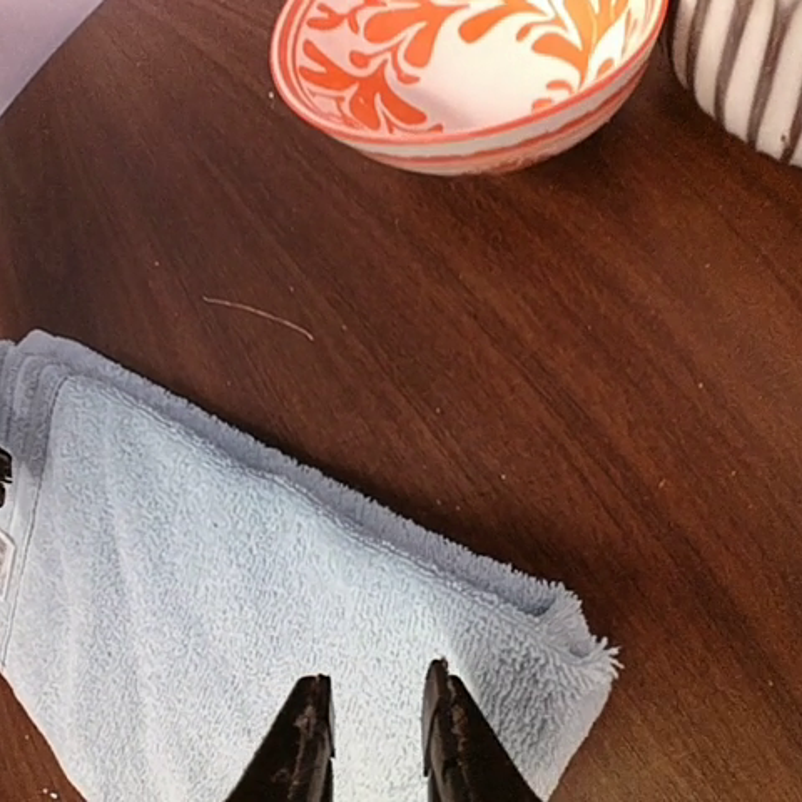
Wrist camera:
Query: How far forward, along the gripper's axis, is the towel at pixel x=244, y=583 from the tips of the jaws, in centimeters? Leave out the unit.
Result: 6.4
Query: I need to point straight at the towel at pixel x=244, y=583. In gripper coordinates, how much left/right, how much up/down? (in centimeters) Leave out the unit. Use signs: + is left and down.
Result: (4.0, 3.0)
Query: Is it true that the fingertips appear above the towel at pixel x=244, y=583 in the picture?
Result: no
